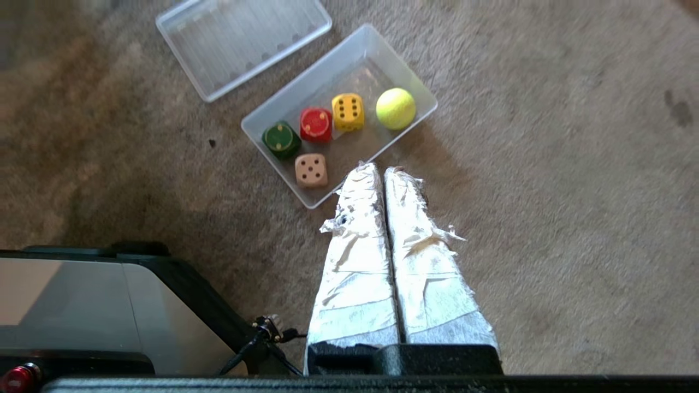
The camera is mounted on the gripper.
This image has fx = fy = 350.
Measured across, the green die near <280, 140> comes to 50 millimeters.
The real-world width of the beige die near <311, 170> is close to 51 millimeters.
The real width of the yellow die near <348, 111> is roughly 52 millimeters.
The real-world width of the red die near <315, 124> is close to 53 millimeters.
The red die near <315, 124> lies at a distance from the green die near <280, 140> of about 63 millimeters.
